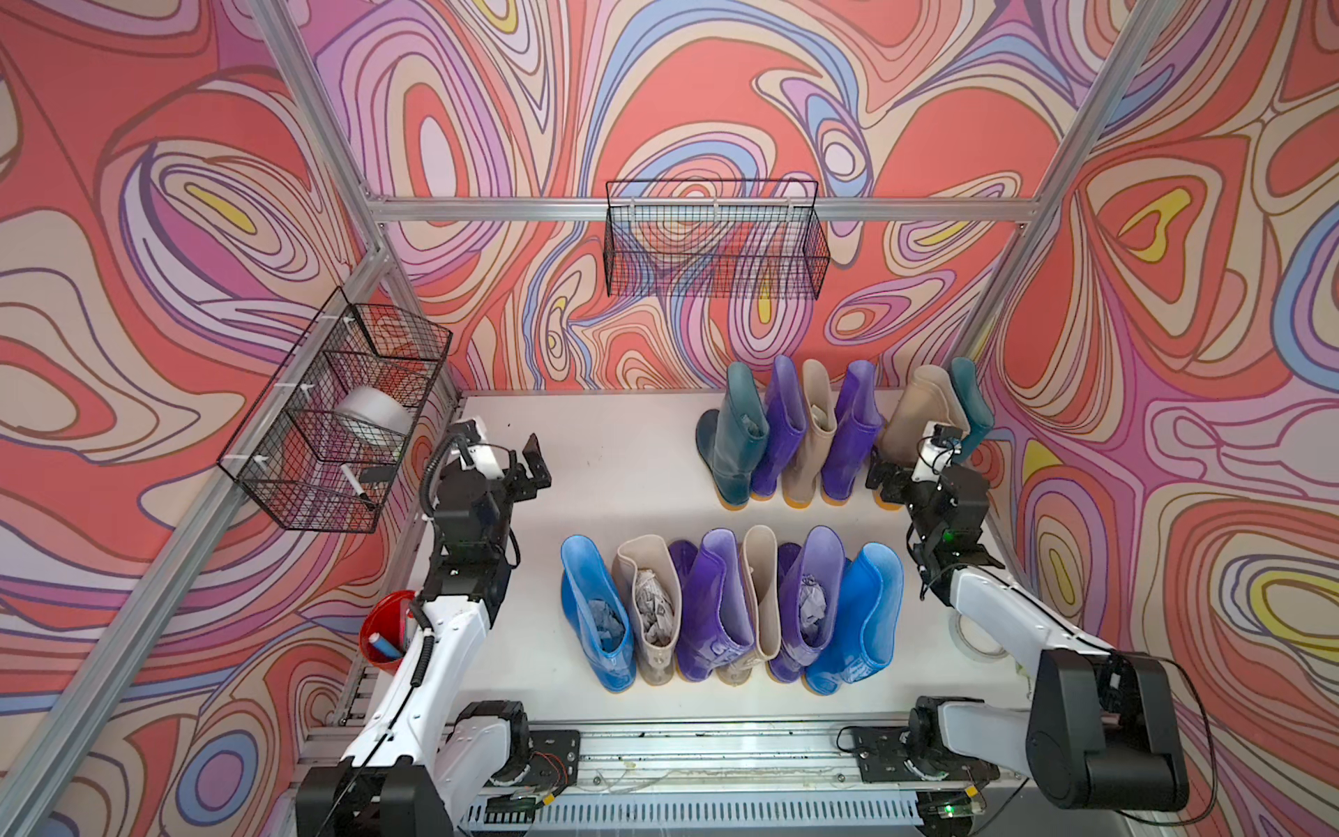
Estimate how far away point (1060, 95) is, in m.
0.804
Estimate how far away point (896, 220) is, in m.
0.959
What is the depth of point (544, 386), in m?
1.251
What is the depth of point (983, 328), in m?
1.093
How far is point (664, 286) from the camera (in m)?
1.060
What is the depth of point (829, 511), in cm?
101.9
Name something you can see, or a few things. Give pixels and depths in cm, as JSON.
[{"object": "purple boot", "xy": [712, 581], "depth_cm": 69.0}, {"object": "purple boot", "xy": [810, 575], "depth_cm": 75.4}]
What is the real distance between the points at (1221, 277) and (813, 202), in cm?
54.4
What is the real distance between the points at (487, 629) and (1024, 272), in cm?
111.0
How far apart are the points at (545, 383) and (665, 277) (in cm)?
40.9
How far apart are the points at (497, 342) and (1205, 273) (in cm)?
118.1
